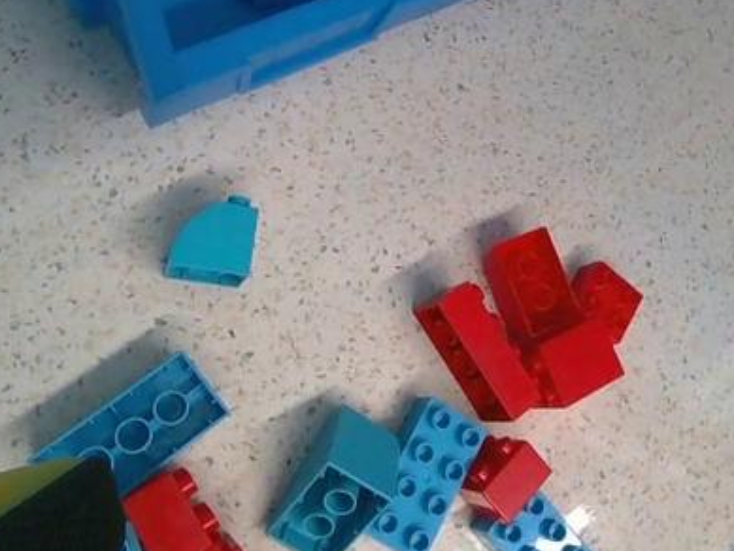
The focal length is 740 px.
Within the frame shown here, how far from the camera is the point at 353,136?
36.0 cm

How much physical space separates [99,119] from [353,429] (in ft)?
0.56

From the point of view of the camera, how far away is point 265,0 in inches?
13.72

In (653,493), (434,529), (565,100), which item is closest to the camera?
(434,529)

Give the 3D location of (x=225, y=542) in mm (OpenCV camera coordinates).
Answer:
(-53, 101, 293)

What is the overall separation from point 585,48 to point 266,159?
202 mm

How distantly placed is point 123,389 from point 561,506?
210 mm

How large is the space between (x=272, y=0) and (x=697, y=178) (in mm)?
264

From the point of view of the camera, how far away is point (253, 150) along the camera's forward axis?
13.58 inches

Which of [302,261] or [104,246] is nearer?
[104,246]

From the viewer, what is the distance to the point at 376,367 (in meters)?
0.34

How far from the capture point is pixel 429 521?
1.048 feet

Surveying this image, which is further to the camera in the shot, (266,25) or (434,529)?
(434,529)

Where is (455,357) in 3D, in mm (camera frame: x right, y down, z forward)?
(42, 38, 344)

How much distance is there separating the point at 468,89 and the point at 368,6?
3.58 inches

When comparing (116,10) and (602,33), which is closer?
(116,10)

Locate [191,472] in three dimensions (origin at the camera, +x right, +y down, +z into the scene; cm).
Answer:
(-7.0, 8.0, 31.5)

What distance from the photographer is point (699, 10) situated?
1.462 ft

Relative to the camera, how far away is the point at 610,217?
0.40 metres

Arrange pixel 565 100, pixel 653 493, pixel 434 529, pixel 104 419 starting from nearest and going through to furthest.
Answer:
pixel 104 419
pixel 434 529
pixel 653 493
pixel 565 100

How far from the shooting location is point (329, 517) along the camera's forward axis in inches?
12.11

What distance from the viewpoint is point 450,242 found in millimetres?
366

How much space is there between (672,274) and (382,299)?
17.5 cm
